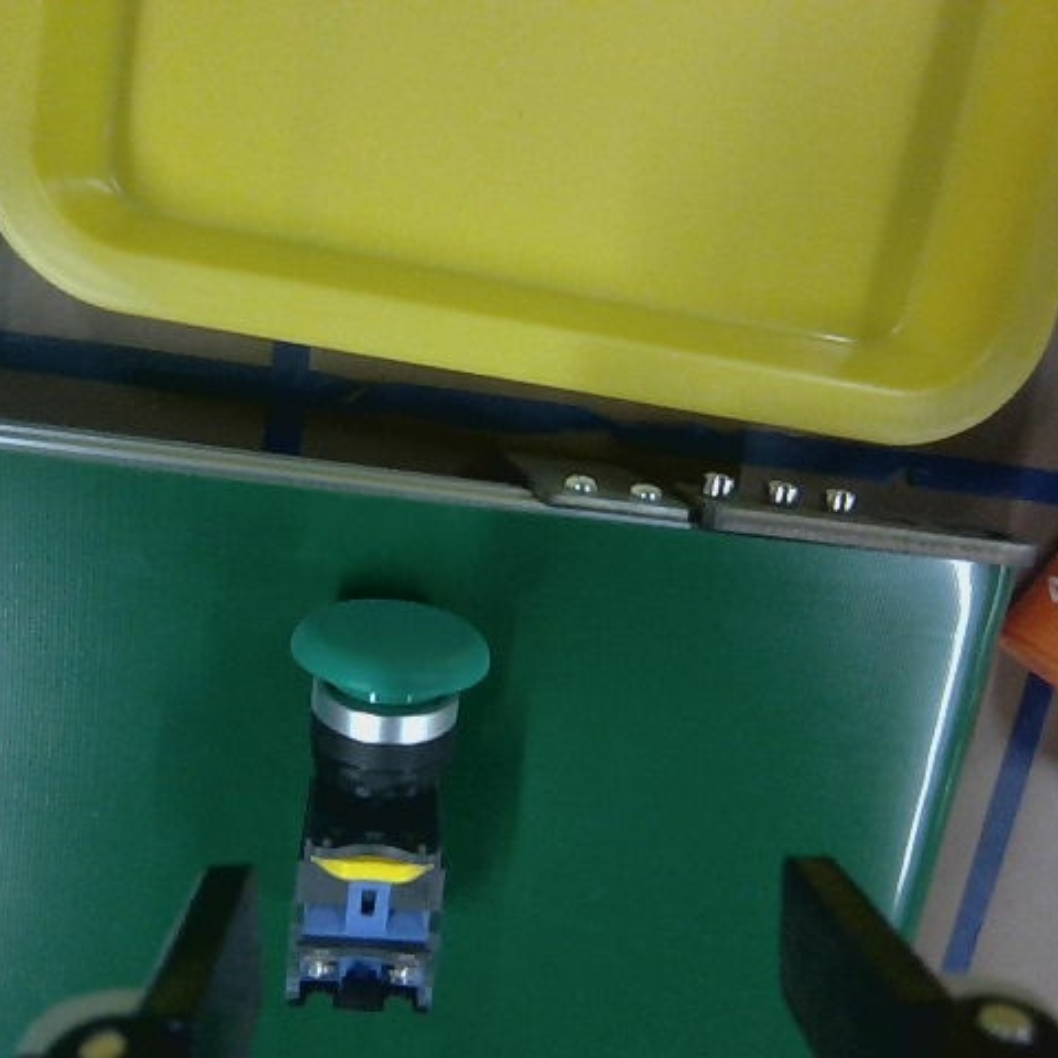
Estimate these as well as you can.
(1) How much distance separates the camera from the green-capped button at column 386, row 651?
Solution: 20.6 cm.
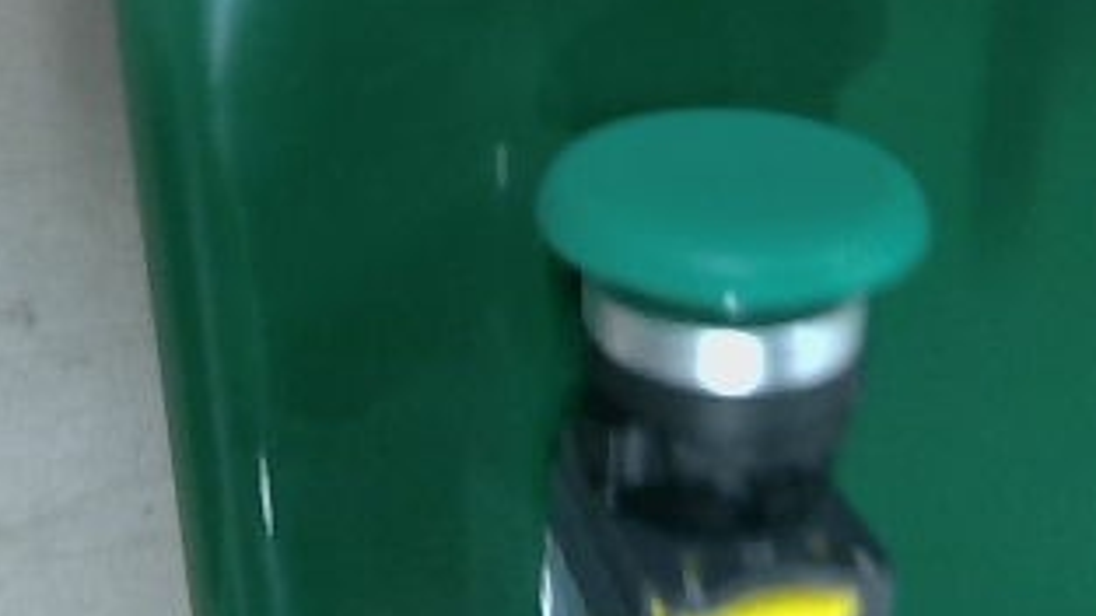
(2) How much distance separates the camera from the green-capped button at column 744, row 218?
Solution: 16.8 cm.
